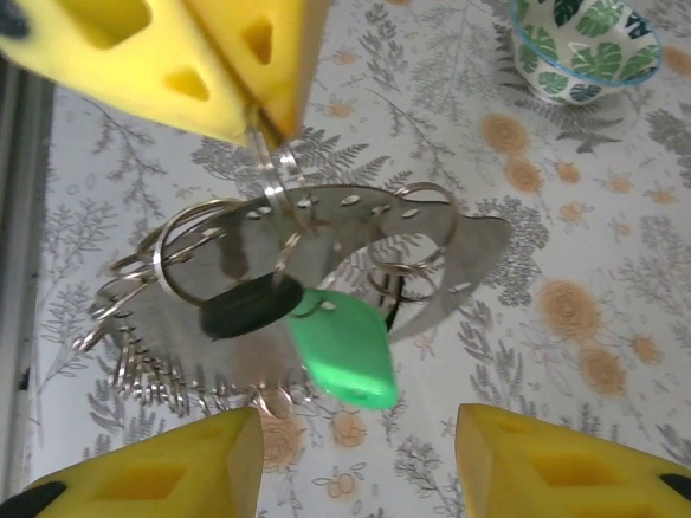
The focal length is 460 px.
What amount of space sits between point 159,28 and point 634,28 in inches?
16.98

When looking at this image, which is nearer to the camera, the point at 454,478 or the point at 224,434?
the point at 224,434

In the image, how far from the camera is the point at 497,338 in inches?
10.97

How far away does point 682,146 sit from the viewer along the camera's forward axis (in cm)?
38.5

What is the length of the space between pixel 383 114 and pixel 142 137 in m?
0.172

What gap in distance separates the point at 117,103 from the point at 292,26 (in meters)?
0.029

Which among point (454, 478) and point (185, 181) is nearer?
point (454, 478)

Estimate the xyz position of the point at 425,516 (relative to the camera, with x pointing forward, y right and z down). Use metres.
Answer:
(0.229, 0.040, 0.128)

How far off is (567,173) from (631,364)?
148 millimetres

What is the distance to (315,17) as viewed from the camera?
0.075 metres

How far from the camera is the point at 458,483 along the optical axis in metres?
0.238

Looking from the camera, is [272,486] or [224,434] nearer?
[224,434]

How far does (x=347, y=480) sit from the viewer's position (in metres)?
0.232

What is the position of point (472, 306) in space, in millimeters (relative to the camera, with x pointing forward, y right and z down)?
(286, 79, 30)

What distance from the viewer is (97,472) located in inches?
2.66

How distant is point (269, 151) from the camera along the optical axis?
0.075 m

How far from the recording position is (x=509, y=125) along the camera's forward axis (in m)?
0.364

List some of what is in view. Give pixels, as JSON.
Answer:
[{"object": "keyring", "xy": [292, 214]}, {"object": "black key", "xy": [247, 308]}, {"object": "green key", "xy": [346, 350]}]
